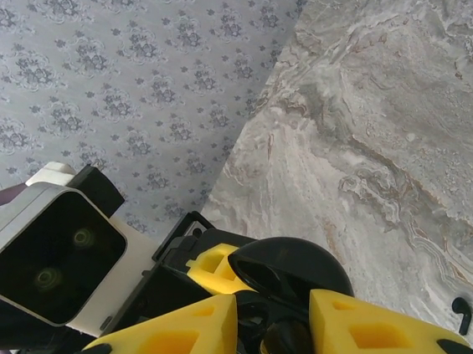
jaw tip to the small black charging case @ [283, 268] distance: 1.1 cm.
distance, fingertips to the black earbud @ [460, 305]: 27.3 cm.
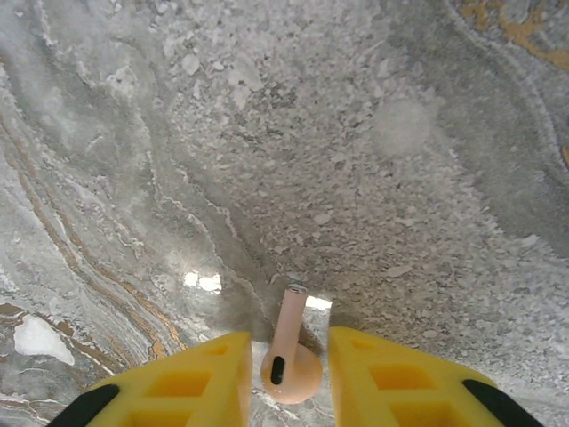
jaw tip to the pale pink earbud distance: 0.6 cm.
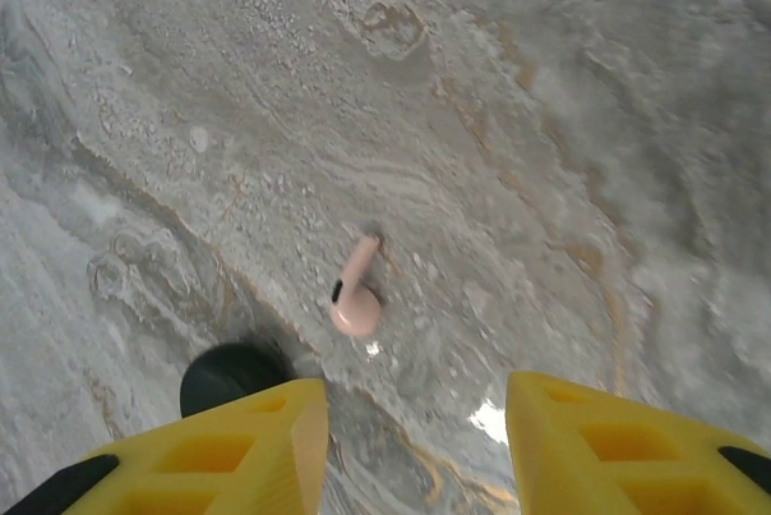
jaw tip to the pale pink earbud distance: 6.7 cm.
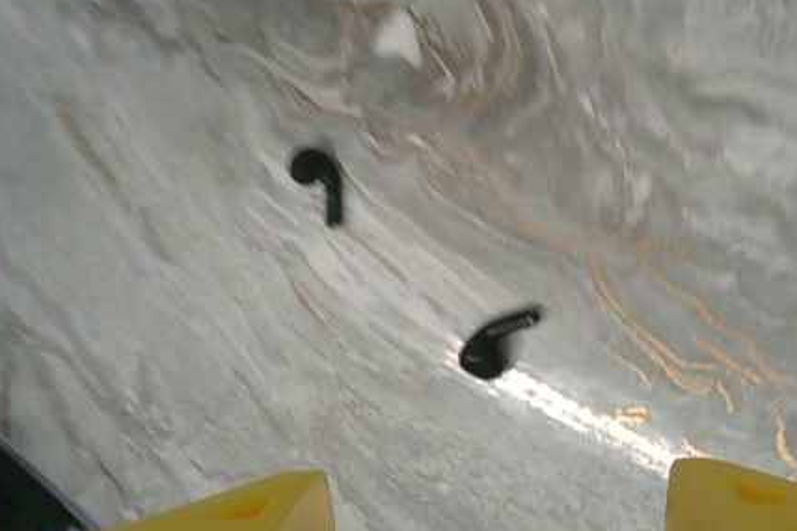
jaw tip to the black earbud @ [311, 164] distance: 20.5 cm.
